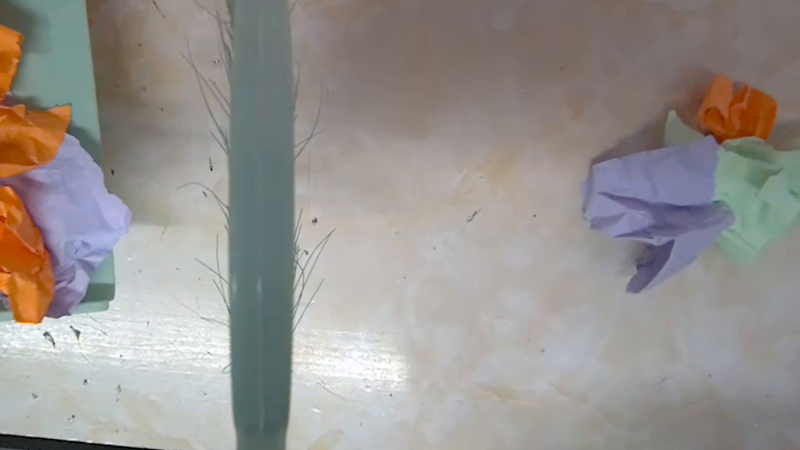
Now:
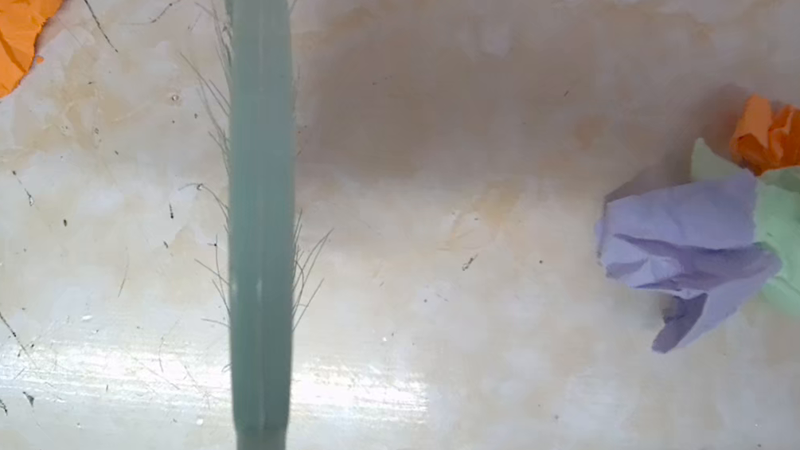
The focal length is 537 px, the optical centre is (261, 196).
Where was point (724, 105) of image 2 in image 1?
[694, 83]
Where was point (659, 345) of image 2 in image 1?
[632, 287]
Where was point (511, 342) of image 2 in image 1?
[507, 285]
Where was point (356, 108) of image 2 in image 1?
[379, 76]
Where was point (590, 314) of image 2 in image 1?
[574, 262]
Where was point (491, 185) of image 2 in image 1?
[495, 147]
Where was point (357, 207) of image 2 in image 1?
[378, 164]
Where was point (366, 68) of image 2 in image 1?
[389, 39]
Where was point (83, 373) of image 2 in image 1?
[126, 310]
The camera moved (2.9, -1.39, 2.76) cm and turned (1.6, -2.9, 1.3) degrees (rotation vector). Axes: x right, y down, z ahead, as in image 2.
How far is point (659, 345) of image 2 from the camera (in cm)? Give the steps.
In image 1: (632, 287)
Lens distortion: small, but non-square pixels can throw off triangulation
Depth ≈ 22.7 cm
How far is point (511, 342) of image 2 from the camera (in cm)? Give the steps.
In image 1: (507, 285)
Lens distortion: small, but non-square pixels can throw off triangulation
Depth ≈ 24.2 cm
